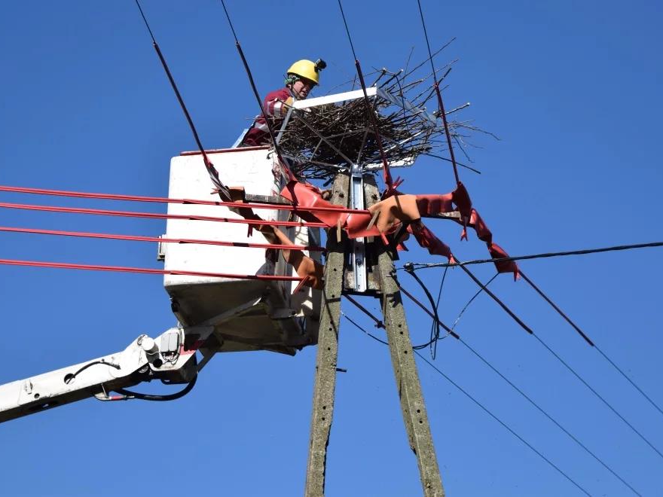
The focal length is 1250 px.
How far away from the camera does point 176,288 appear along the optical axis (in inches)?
541

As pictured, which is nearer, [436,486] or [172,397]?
[436,486]

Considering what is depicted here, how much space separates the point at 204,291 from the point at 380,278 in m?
2.43

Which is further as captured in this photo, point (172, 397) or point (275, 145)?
point (172, 397)

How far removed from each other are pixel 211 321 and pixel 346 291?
2558mm

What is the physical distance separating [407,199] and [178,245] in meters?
2.96

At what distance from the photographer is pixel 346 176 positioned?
13.1 metres

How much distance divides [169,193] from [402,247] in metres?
3.01

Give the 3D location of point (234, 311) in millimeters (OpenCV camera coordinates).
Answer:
(-1094, 711, 14111)

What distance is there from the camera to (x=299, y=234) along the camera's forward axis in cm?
1417

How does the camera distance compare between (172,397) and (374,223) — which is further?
(172,397)

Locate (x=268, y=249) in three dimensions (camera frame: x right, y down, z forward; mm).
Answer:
(-684, 12, 13575)

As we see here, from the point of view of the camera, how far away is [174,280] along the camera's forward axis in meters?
13.7

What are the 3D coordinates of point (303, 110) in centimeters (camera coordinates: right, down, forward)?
(-30, -149, 1348)

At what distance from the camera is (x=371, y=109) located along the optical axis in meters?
12.2

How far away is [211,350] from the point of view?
14.9m

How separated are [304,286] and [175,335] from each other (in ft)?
5.32

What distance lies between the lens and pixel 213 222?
1405 cm

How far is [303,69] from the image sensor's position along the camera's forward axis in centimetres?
1603

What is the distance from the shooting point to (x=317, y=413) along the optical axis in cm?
1135

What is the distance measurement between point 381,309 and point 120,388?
3875 millimetres
